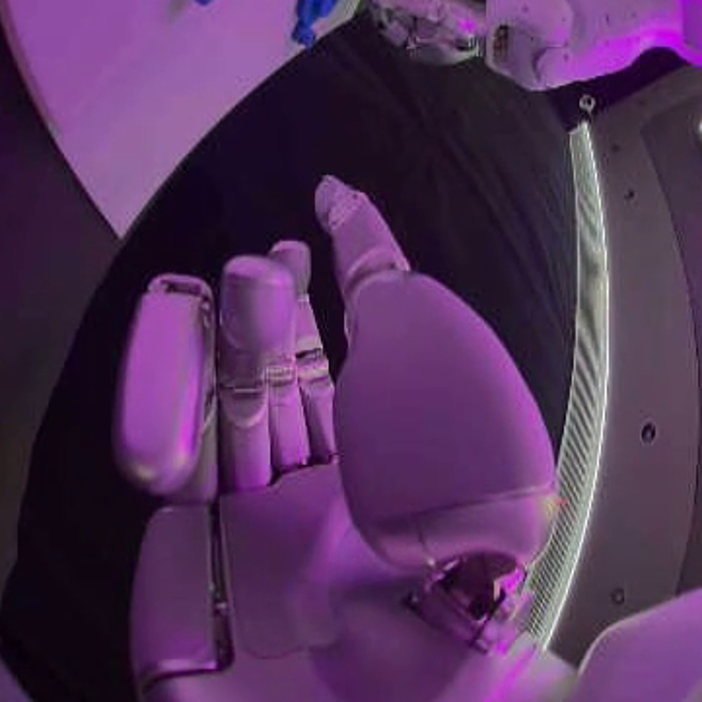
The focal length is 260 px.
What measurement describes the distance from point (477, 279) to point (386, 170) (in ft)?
1.517

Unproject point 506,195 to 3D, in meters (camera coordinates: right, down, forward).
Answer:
(0.724, -0.556, 0.989)

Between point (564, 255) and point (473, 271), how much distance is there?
108.4 centimetres

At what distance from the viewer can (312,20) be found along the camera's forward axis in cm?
16.2

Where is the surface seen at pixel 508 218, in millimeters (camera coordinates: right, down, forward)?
(715, -459, 987)

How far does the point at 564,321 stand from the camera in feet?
4.190

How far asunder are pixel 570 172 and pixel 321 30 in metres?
2.517

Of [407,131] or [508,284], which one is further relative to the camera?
[508,284]

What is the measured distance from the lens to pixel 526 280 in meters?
1.046

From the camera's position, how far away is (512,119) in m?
1.079

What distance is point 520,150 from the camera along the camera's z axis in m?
1.090

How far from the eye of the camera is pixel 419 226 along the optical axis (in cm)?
73.7

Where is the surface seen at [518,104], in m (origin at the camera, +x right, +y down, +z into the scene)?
(1.076, -1.216, 1.142)

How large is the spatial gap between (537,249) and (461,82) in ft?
2.547

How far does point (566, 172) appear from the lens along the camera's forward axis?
1.488 metres

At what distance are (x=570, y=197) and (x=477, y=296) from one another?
161.5 centimetres

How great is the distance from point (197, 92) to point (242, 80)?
5.9cm

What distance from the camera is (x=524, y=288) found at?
1.034 m

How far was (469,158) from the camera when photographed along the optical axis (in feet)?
2.844
